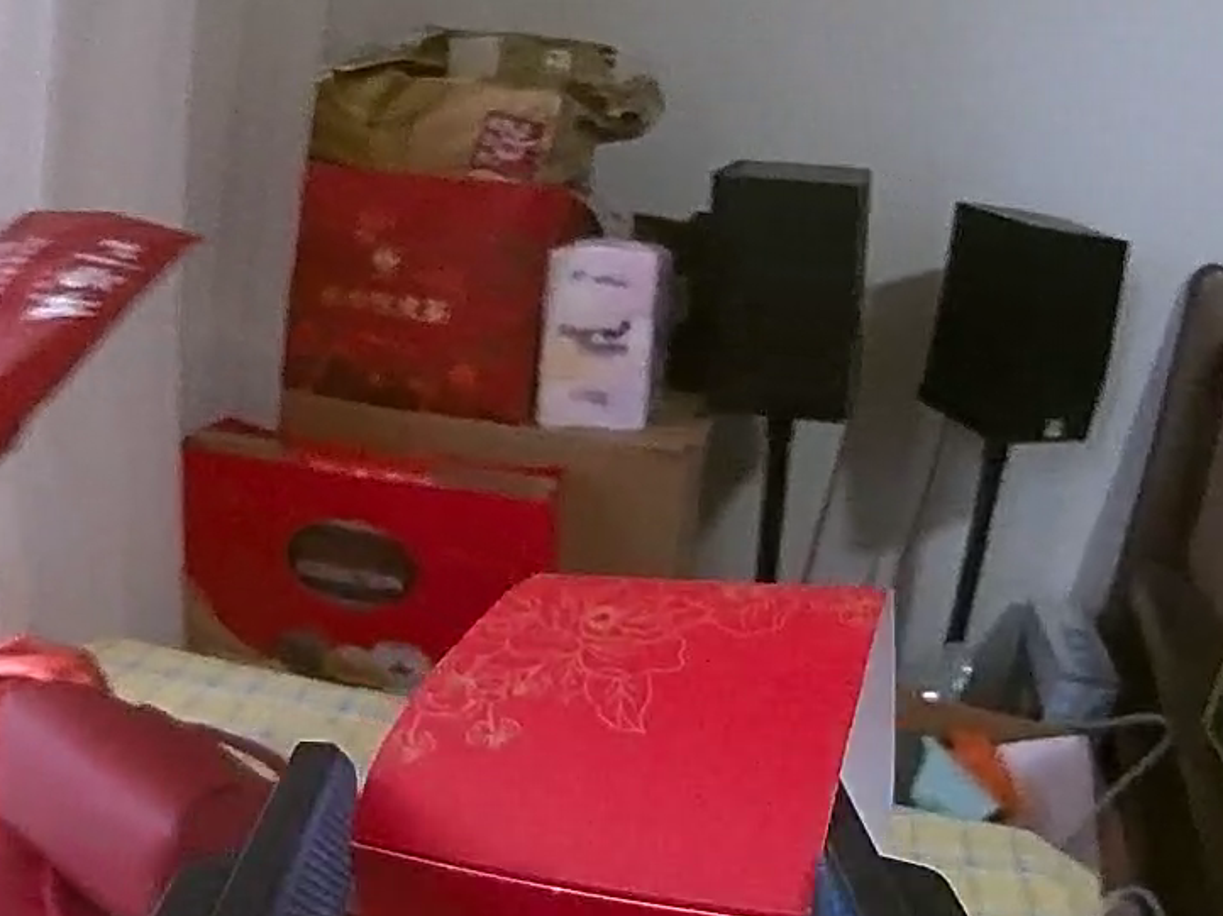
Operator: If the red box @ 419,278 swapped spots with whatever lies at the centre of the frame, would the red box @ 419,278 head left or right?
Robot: Right.
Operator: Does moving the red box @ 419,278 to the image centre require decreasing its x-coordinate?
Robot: No.
